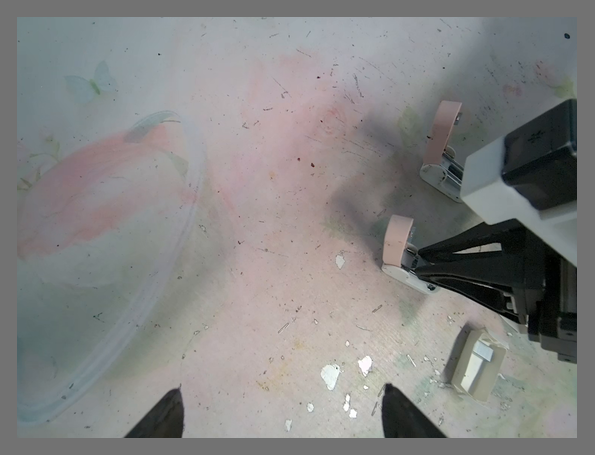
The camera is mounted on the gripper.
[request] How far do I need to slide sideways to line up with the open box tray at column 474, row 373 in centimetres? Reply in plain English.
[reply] The left/right gap between the gripper fingers and the open box tray at column 474, row 373 measures 19.4 centimeters right.
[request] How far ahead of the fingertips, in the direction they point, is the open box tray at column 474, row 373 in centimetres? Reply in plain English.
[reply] Ignoring sideways offset, the open box tray at column 474, row 373 is ahead of the fingertips along the gripper's pointing direction by 11.0 centimeters.
